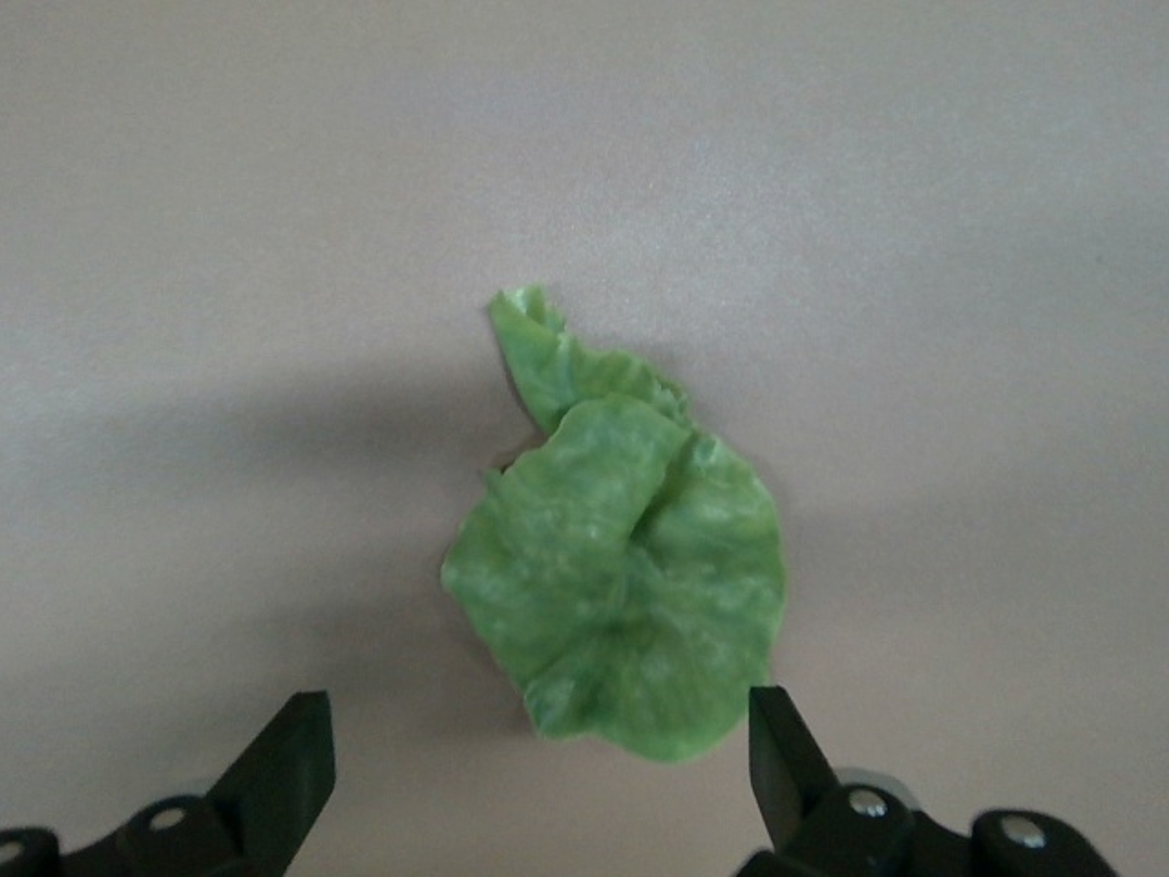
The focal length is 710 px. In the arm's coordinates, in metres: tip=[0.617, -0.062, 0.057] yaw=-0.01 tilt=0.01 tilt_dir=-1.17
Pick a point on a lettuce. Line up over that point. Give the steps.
Lettuce: pixel (621, 583)
Going straight down, the gripper lands at: (549, 629)
Error right in the picture ≈ 0.021 m
Error up in the picture ≈ 0.013 m
Picture right, in the arm's axes = (cos(yaw), sin(yaw)) = (cos(-0.01), sin(-0.01)) = (1.000, -0.010)
Picture up, in the arm's axes = (-sin(yaw), cos(yaw)) = (0.010, 1.000)
Move = error right × picture right + error up × picture up = 0.021 × (1.000, -0.010) + 0.013 × (0.010, 1.000) = (0.021, 0.013) m
New position = tip + move = (0.617, -0.062) + (0.021, 0.013) = (0.638, -0.049) m
Distance to move = √(0.021² + 0.013²) = 0.025 m
Lined up before the move (within 0.02 m)? 0.025 ≥ 0.02, so no
